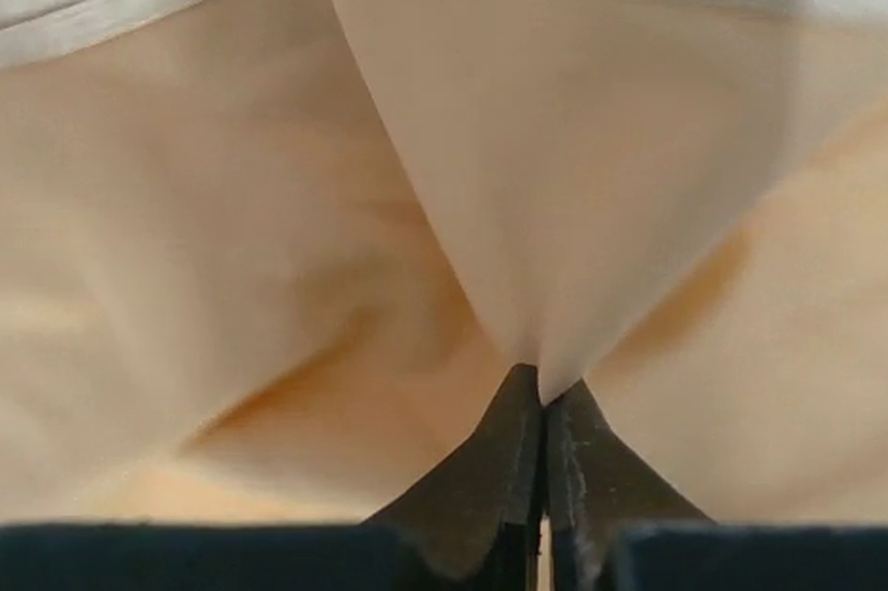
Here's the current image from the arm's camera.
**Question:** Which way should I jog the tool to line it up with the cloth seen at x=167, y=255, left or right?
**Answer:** Left

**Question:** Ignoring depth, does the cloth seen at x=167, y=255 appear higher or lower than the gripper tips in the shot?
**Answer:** Higher

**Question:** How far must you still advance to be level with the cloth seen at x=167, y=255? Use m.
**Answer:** ~0.042 metres

